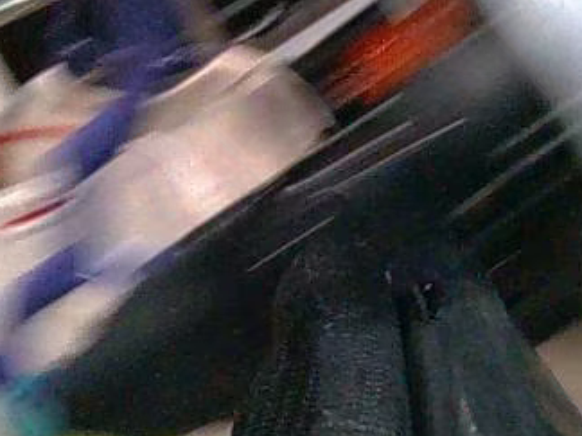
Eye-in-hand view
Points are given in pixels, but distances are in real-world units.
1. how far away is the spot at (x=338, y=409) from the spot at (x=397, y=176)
1.8 inches
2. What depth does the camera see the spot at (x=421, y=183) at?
3.9 inches
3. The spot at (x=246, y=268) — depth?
4.0 inches
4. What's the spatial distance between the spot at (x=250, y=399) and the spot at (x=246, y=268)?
1.4 inches
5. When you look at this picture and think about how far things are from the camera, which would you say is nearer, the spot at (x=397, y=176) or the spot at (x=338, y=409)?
the spot at (x=338, y=409)
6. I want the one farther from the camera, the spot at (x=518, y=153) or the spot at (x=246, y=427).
the spot at (x=518, y=153)
